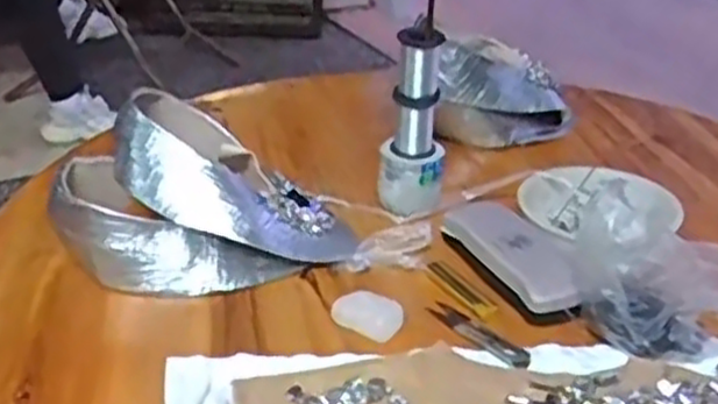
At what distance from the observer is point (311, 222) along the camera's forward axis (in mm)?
744

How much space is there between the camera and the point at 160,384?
600 millimetres

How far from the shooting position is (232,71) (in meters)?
2.896

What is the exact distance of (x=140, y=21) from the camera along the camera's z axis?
2833mm

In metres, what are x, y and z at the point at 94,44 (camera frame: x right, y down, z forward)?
(-0.726, -0.431, 2.396)

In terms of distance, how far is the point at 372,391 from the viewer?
0.594m

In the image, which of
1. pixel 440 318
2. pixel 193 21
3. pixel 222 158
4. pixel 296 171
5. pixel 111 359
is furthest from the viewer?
pixel 193 21

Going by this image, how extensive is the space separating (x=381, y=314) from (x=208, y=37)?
2294mm

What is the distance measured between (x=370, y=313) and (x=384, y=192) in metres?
0.203

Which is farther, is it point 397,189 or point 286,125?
point 286,125

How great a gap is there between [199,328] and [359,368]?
13.2cm

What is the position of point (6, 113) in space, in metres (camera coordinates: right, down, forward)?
(-0.912, -0.228, 2.255)

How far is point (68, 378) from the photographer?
60.5 cm

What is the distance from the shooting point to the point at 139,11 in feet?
9.197

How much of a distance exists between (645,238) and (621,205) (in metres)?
0.042

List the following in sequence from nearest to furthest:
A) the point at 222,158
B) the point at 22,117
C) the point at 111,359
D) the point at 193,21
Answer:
the point at 111,359 < the point at 222,158 < the point at 22,117 < the point at 193,21

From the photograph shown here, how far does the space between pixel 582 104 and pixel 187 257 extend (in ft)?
1.979

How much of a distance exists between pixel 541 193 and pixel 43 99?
1786 mm

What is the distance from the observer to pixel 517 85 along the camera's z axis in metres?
0.954

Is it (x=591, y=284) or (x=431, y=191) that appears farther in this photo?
(x=431, y=191)

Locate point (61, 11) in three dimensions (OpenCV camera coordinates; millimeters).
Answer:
(-789, -505, 2313)

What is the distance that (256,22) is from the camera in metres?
2.820

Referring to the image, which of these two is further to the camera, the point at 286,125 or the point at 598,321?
the point at 286,125
